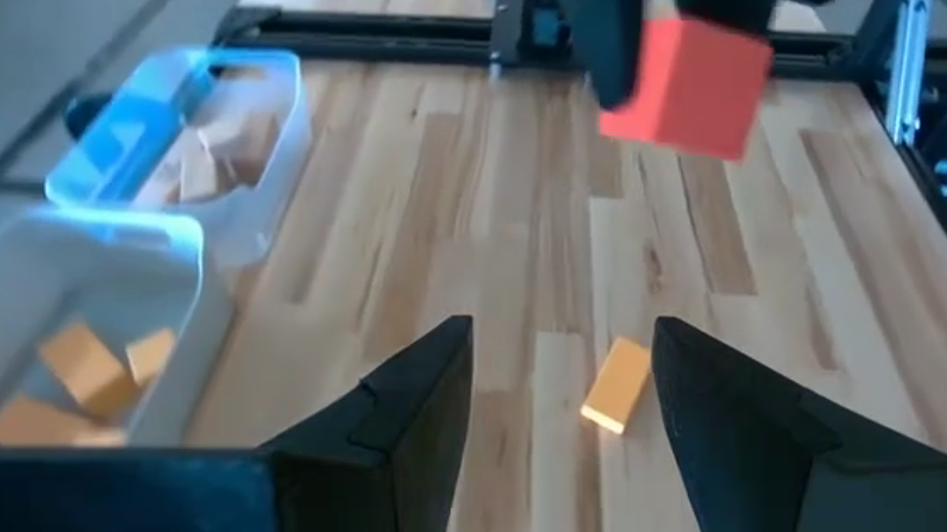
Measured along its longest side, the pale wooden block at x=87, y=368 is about 69 mm.
